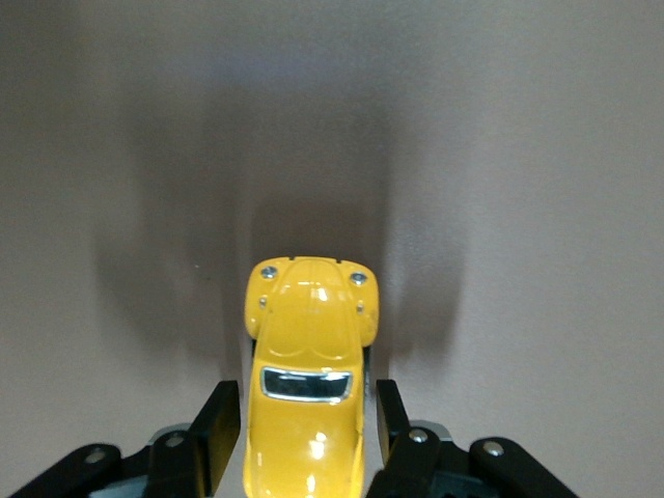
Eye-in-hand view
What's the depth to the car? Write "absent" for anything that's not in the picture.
12.1 centimeters
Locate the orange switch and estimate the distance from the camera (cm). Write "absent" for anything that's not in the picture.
absent
